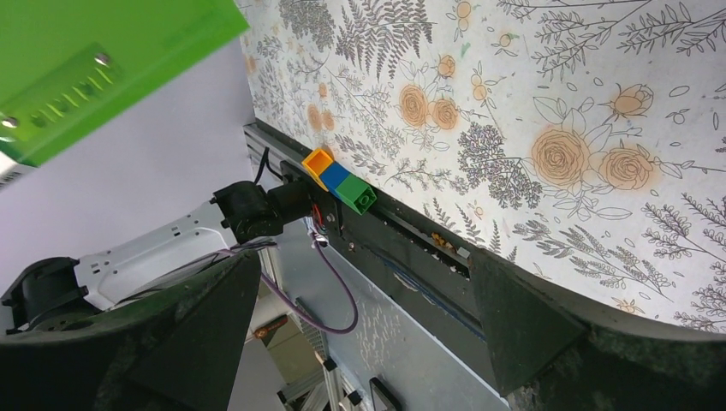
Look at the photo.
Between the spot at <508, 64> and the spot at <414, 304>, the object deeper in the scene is the spot at <414, 304>.
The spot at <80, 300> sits 45.3 centimeters from the camera.
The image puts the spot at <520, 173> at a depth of 28.2 centimeters.
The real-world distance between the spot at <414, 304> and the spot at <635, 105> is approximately 33.3 centimeters.
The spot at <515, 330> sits 10.4 centimeters from the camera.
